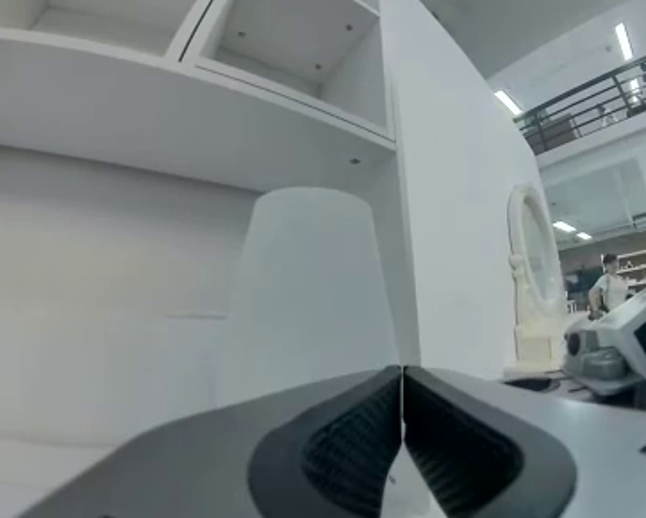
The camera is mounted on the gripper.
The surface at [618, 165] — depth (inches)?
77.7 inches
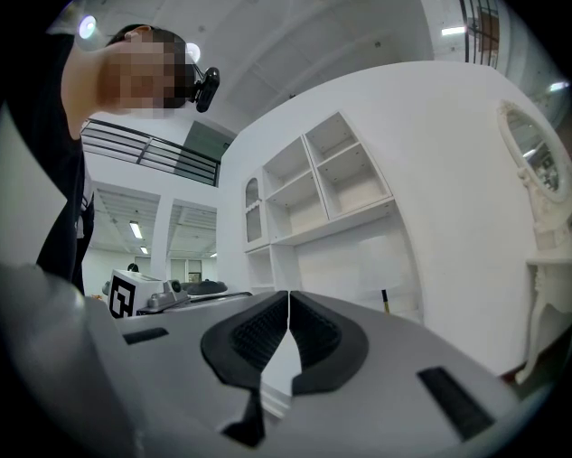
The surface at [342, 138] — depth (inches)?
31.8 inches
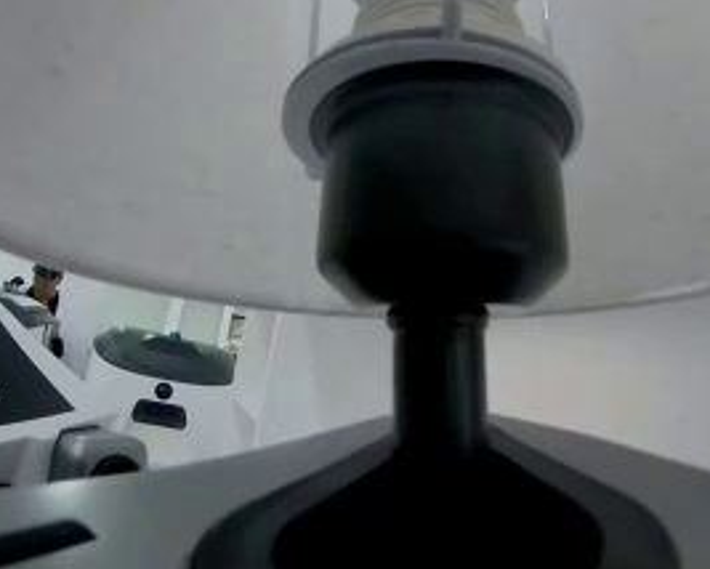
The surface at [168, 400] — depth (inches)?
50.4 inches
